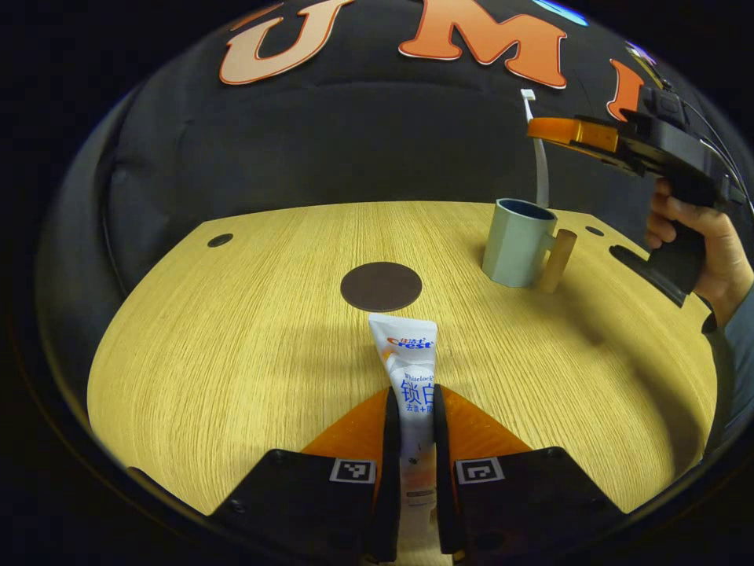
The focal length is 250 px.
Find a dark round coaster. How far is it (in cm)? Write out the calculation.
Pixel: (381, 285)
Edges: (341, 286), (421, 286)
Apparent span = 421 - 341 = 80 px
Real span ~ 9.7 cm
Depth = focal length * real span / apparent span = 250 * 9.7 / 80 = 30.3 cm
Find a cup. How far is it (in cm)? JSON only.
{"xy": [521, 234], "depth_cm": 27.0}
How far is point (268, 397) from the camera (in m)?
0.17
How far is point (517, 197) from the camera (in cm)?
59.9
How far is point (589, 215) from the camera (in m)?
0.64
